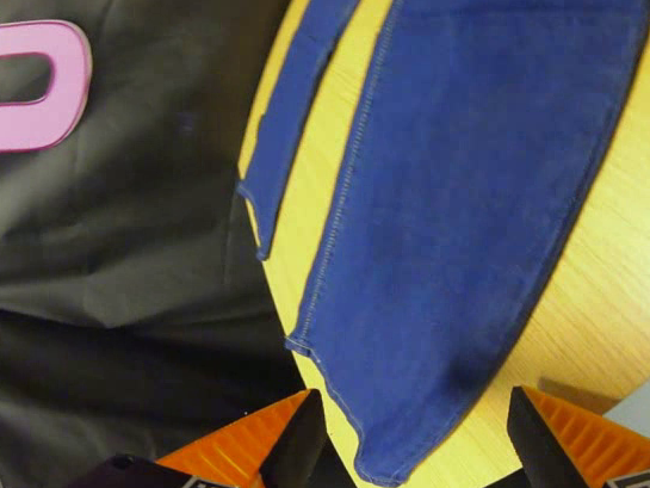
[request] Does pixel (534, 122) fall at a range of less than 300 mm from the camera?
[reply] yep
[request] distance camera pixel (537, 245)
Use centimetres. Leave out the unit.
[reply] 12.5
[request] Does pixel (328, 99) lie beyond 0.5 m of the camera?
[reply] nope
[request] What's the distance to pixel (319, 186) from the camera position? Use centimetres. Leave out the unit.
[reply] 34.6
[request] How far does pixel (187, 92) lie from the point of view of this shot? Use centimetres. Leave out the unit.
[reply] 54.1
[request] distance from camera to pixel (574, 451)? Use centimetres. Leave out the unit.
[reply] 7.1
